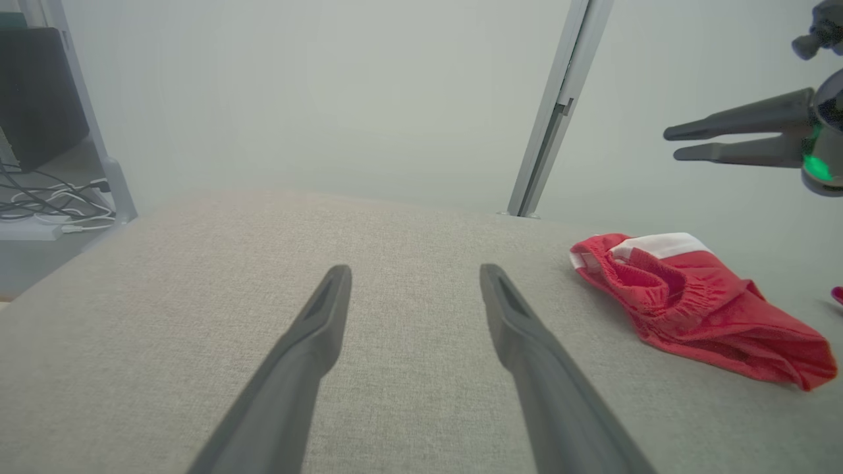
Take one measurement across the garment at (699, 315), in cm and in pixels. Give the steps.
True size ≈ 7.7 cm
Edges: (672, 353), (733, 272)
Size in the image = √((733 - 672)² + (353 - 272)²) = 101 px
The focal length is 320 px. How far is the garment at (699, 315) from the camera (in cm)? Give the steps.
Distance from the camera = focal length · true size / size in the image = 320 · 7.7 / 101 = 24.4 cm
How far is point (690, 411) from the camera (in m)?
0.212
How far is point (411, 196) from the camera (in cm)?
77.7
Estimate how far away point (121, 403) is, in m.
0.173
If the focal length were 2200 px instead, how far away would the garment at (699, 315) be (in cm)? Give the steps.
Distance from the camera = focal length · true size / size in the image = 2200 · 7.7 / 101 = 167.7 cm
